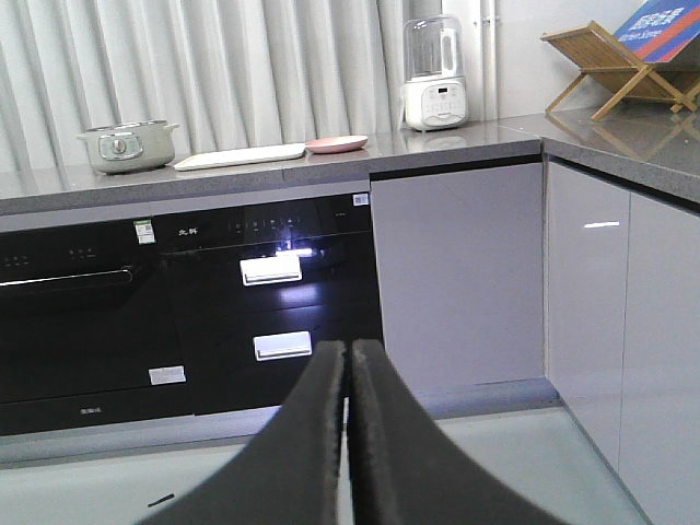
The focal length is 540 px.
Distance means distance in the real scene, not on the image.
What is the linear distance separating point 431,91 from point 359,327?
813mm

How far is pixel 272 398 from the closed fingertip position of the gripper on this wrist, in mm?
1610

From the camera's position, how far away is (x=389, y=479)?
0.222 ft

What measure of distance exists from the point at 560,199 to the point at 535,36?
0.86m

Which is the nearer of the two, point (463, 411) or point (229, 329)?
point (229, 329)

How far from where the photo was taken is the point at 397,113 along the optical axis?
203.7 cm

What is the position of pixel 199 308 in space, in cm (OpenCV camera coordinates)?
(-42.7, 18.2, 155.0)

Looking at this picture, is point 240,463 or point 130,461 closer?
point 240,463

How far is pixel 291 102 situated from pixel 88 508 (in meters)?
1.44

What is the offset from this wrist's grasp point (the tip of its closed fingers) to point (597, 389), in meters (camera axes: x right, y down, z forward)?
(0.581, 0.309, 1.157)

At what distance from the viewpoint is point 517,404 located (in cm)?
168.6

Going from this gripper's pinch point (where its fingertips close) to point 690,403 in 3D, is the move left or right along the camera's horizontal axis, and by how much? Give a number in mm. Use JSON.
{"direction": "right", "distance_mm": 567}

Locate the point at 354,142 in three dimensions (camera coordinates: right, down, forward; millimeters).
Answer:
(16, -299, 1576)

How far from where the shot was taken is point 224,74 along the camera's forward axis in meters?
1.94

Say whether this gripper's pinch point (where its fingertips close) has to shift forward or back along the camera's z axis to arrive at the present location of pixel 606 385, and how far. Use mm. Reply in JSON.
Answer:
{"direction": "forward", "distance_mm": 1106}

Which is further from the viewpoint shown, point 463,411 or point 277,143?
point 277,143

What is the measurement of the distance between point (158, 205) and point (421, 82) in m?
0.93

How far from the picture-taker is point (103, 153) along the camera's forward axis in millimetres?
1591

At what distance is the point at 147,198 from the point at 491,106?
1259 millimetres

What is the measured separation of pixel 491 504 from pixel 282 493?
2.4 centimetres

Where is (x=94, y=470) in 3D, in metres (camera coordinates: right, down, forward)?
(-0.761, 0.675, 1.633)

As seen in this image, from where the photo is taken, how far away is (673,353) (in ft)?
3.10

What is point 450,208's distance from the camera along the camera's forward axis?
147.6 centimetres

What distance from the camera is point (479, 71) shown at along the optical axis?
1.96 meters

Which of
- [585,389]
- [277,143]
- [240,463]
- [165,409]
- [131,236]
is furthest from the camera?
[277,143]

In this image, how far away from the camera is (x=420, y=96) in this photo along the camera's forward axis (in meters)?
1.80

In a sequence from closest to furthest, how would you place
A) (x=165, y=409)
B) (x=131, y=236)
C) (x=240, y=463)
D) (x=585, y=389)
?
1. (x=240, y=463)
2. (x=585, y=389)
3. (x=131, y=236)
4. (x=165, y=409)
